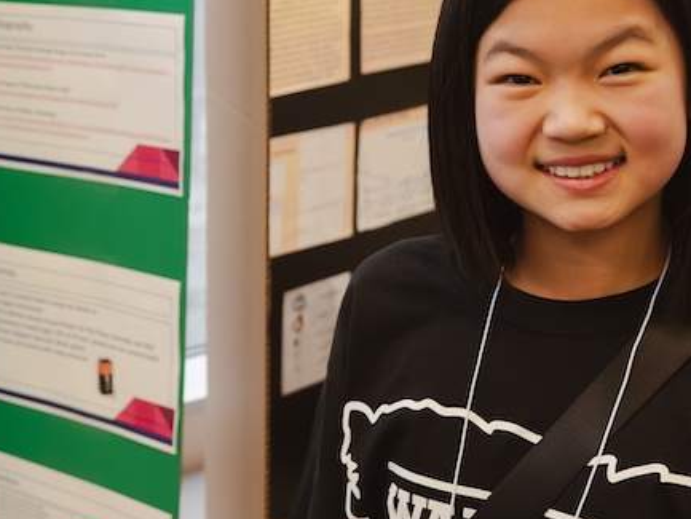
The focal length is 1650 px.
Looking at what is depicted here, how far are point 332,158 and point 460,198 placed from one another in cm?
70

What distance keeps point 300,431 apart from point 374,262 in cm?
70

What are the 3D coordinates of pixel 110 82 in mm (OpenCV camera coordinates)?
(-252, -190, 1768)

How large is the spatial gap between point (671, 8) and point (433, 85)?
0.19 metres

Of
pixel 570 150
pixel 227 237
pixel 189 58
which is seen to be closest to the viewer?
pixel 570 150

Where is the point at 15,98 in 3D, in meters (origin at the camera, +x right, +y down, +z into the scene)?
(-0.37, -0.18, 1.86)

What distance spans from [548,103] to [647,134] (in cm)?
7

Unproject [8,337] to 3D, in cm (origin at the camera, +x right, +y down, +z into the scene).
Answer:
(-40, 9, 193)

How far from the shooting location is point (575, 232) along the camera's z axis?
1.26m

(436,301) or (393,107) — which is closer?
(436,301)

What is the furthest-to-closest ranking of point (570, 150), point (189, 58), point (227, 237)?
point (227, 237), point (189, 58), point (570, 150)

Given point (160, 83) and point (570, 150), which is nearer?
point (570, 150)

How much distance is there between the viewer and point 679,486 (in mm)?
1189

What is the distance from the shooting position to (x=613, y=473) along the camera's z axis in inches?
47.3

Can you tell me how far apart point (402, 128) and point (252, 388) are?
1.30 ft

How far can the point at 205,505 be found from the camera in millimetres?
2360

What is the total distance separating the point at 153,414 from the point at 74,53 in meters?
0.40

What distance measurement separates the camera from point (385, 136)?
208 centimetres

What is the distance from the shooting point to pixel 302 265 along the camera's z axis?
6.48 ft

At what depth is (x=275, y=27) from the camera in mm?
1836

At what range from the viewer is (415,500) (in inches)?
50.3

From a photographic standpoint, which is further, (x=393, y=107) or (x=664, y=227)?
(x=393, y=107)

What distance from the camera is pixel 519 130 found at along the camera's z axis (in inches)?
46.9
